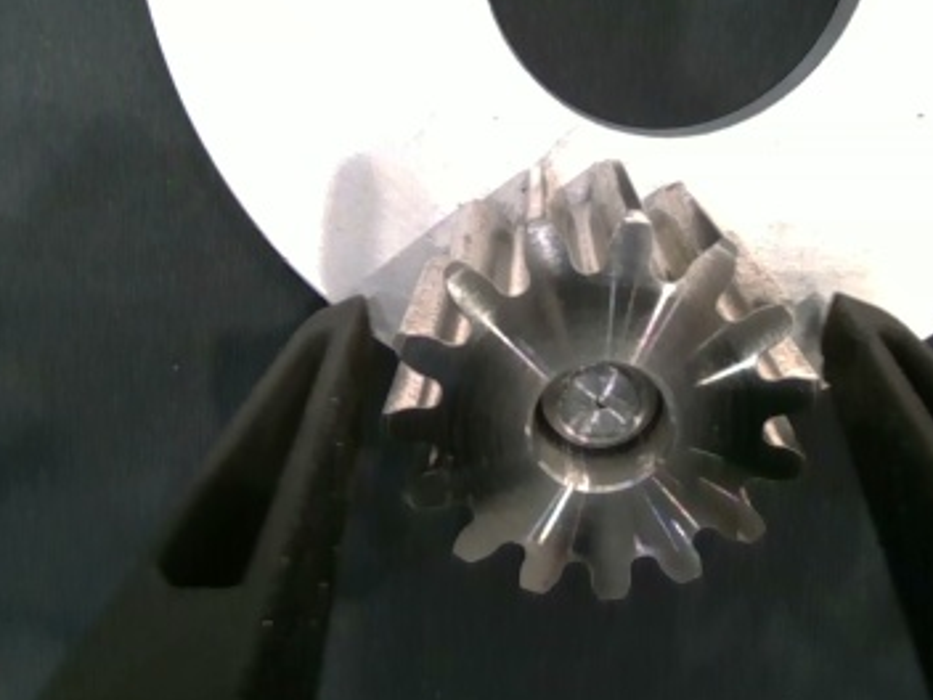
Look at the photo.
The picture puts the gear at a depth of 11 cm.
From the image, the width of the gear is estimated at 5 cm.
